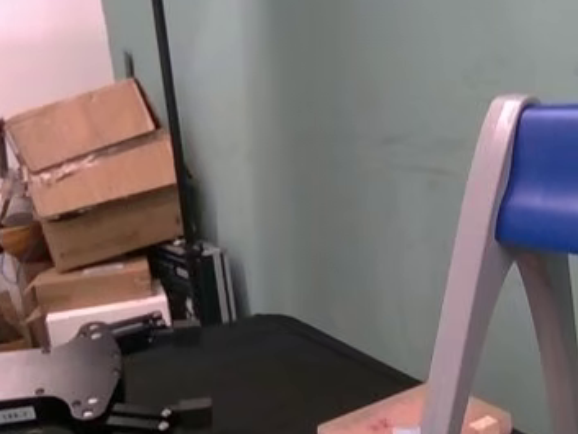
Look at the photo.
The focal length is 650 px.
[request] Give me the range from the camera to pixel (562, 415). I need it in meters.
[reply] about 0.376 m
[request] Can you tell how far pixel (351, 207) is from the camera in meters?
[reply] about 1.211 m
[request] Find the depth of pixel (108, 95). I need it in meters.
[reply] about 1.824 m
[request] Estimate how far from the lens pixel (413, 300) is. I need it in meters.
[reply] about 1.077 m
[request] how far is it pixel (351, 207) to pixel (325, 210)
I need it in meters.
[reply] about 0.103 m
